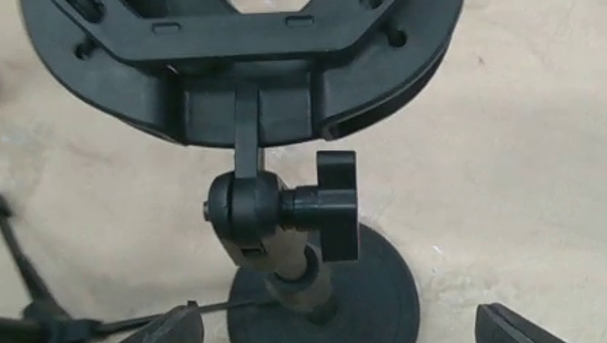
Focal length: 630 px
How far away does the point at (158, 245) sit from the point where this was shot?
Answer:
15.5 inches
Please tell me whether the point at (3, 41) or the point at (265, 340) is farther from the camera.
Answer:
the point at (3, 41)
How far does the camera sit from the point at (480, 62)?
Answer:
15.9 inches
